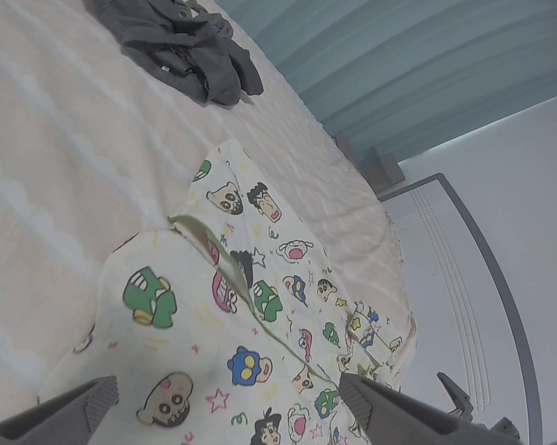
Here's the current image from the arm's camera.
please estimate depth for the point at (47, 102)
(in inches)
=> around 5.4 in
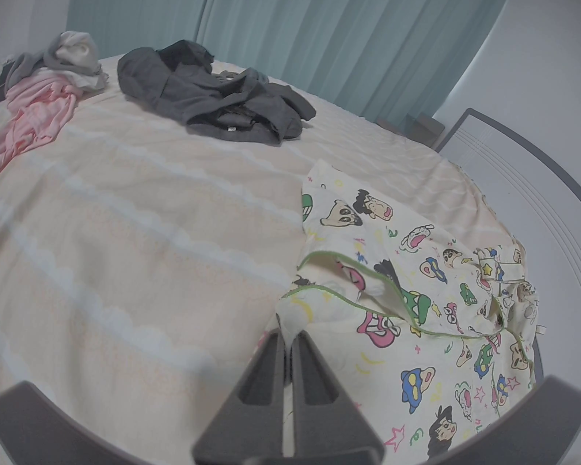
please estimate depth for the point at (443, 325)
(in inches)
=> around 6.3 in
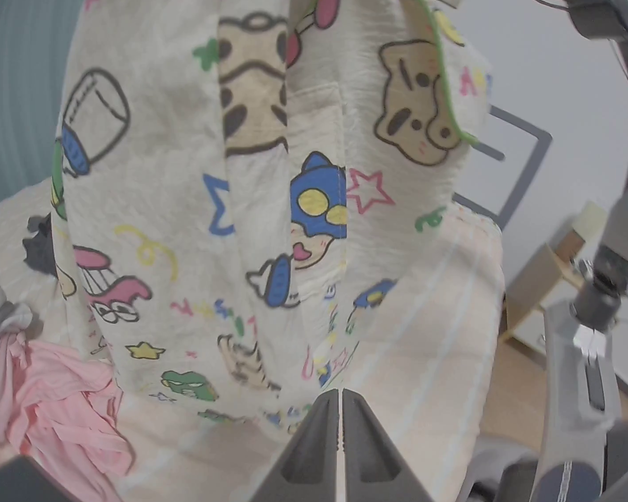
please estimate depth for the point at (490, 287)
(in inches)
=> around 17.9 in
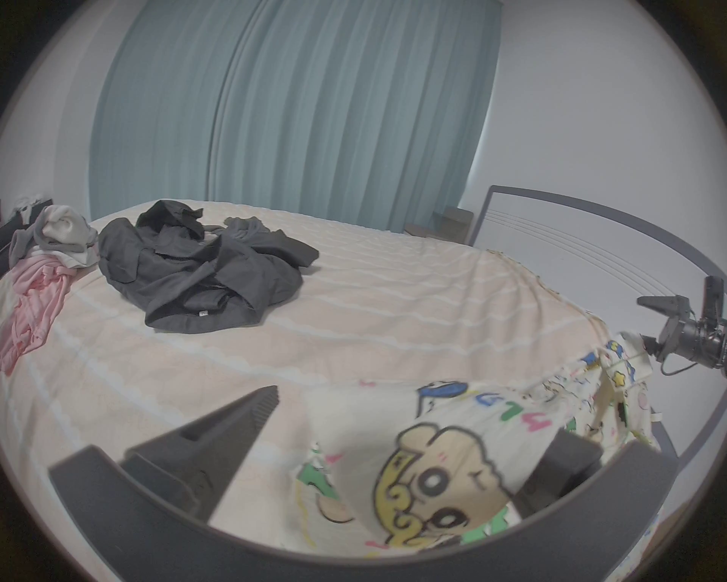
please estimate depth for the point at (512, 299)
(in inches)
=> around 14.8 in
